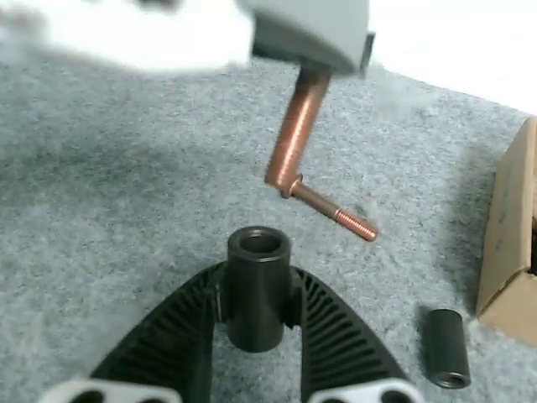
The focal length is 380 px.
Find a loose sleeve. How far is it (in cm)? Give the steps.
Pixel: (445, 346)
Endpoints: (423, 352), (466, 346)
Apparent span = sqrt((466 - 423)^2 + (352 - 346)^2) = 43 px
Physical span ≈ 2.1 cm
Distance = focal length * physical span / apparent span = 380 * 2.1 / 43 = 18.6 cm
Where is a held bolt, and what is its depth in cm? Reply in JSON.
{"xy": [294, 126], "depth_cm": 10.5}
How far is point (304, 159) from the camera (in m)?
0.301
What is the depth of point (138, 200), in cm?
25.1
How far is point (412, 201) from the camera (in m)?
0.275
